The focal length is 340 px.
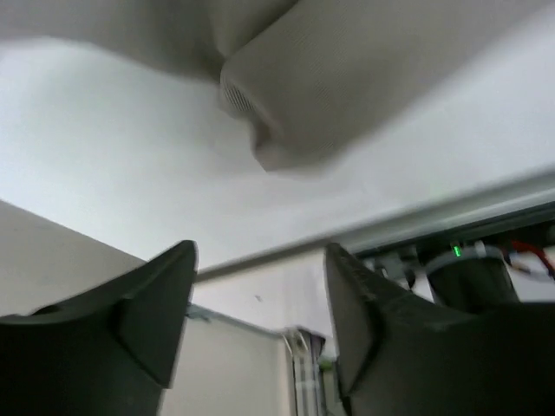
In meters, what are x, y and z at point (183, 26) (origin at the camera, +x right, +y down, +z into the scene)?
(-0.034, -0.073, 0.133)

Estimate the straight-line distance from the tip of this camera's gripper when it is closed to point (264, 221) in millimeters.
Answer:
115

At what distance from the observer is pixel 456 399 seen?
0.050 meters

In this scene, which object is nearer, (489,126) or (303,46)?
(303,46)

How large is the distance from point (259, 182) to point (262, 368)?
42.0cm

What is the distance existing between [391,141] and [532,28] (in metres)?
0.075

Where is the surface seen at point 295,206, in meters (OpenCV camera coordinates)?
(0.018, -0.003, 0.248)

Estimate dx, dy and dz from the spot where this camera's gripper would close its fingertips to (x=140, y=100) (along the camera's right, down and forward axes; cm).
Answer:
(-5.8, -7.0, 1.4)

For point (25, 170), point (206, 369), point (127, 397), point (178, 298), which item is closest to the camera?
point (127, 397)

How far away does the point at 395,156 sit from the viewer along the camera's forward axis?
0.666 feet

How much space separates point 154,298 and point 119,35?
106 millimetres

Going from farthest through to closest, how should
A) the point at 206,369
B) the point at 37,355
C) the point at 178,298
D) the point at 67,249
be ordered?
the point at 206,369 > the point at 67,249 > the point at 178,298 > the point at 37,355

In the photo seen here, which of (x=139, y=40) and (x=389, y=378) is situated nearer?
(x=389, y=378)

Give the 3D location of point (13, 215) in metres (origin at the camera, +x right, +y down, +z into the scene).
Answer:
(-0.223, 0.004, 0.291)

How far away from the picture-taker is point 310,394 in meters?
0.542

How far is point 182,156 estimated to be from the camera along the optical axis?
7.83 inches

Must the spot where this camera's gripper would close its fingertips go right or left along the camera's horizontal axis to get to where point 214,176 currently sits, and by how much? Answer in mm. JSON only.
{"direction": "left", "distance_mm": 30}

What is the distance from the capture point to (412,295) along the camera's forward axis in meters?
0.088

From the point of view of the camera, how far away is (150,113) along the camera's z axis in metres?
0.170

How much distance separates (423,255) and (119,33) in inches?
11.22

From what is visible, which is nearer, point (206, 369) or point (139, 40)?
point (139, 40)

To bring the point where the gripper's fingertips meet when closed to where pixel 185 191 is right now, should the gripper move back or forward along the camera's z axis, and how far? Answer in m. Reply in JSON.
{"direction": "forward", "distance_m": 0.080}

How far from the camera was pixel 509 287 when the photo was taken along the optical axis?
262mm

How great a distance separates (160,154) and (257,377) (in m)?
0.440

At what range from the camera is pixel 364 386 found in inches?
3.45

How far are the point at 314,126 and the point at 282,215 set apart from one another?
91 mm

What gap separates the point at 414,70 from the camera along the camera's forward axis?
153 millimetres
